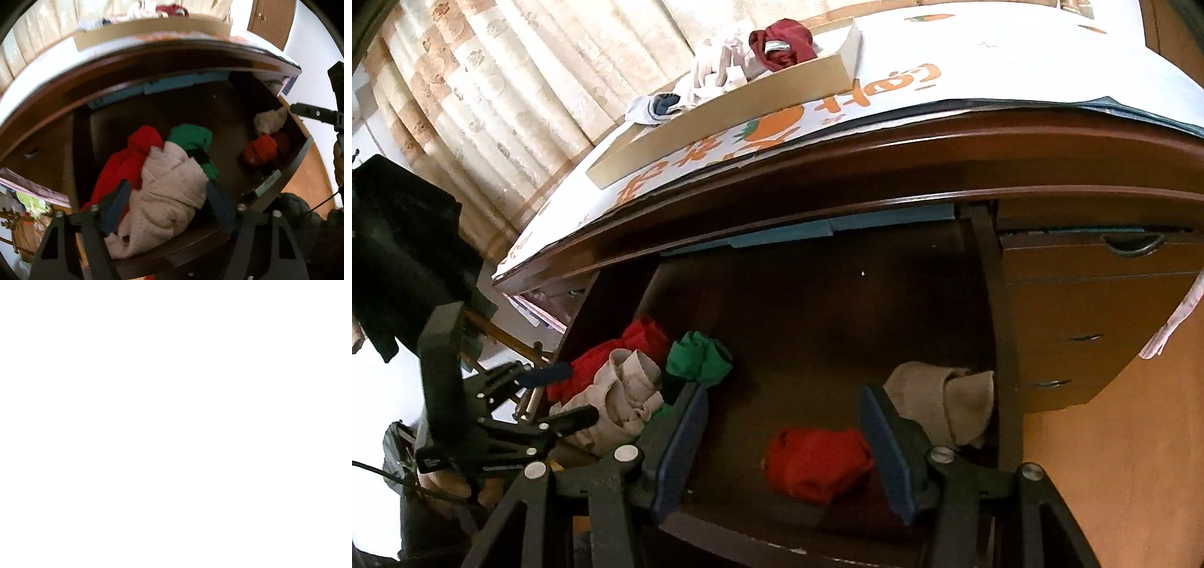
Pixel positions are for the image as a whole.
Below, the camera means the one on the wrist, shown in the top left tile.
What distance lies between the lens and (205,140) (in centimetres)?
19.7

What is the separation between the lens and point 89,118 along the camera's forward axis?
0.807ft

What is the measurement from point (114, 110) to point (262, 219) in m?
0.298

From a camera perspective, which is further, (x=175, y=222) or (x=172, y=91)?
(x=172, y=91)

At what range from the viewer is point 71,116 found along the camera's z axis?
156mm

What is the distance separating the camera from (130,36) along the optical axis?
141mm

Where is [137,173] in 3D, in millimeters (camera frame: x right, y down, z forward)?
(-34, 30, 143)

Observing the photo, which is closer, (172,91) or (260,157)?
(260,157)

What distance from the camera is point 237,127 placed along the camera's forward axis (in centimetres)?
25.6

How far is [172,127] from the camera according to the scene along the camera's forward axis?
248 millimetres

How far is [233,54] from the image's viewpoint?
0.157m

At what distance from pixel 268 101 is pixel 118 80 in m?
0.326

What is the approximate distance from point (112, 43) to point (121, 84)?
0.069 meters

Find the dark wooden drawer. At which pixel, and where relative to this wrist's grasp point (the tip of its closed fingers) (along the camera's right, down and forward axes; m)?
[172,256], offset (0.003, 0.058, -0.047)

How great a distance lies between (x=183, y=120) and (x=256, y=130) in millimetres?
167

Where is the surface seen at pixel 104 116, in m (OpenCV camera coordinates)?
(-0.136, -0.064, 0.254)

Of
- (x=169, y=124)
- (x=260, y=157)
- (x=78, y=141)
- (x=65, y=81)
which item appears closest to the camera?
(x=65, y=81)

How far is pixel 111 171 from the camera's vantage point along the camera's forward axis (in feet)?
0.467
